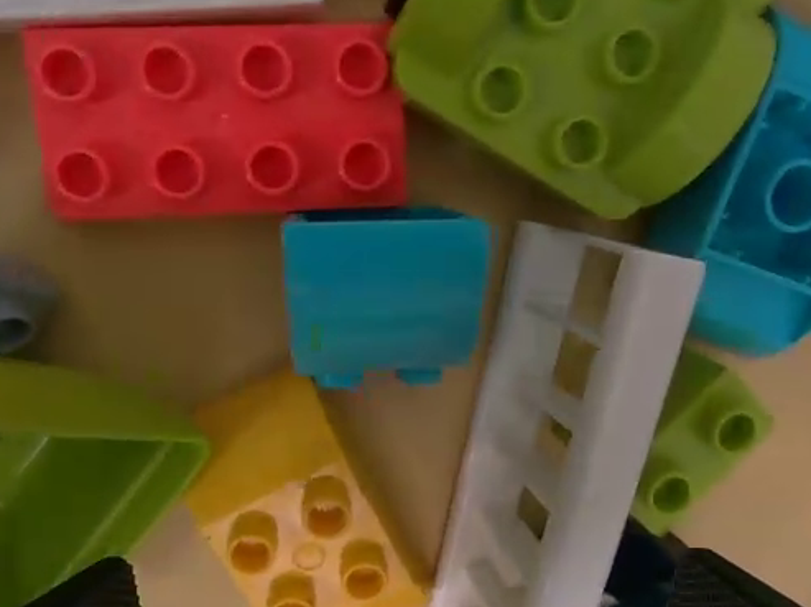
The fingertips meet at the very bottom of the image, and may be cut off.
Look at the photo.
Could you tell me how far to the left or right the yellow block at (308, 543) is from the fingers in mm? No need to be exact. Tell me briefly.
Just about 20 mm left.
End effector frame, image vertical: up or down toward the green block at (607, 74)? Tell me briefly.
Direction: up.
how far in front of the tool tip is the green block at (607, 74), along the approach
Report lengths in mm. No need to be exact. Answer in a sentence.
I'd say 47 mm.
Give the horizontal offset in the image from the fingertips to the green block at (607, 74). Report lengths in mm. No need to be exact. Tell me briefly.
Around 34 mm right.
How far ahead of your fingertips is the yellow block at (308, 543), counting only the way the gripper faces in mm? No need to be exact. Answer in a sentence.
It's 29 mm.
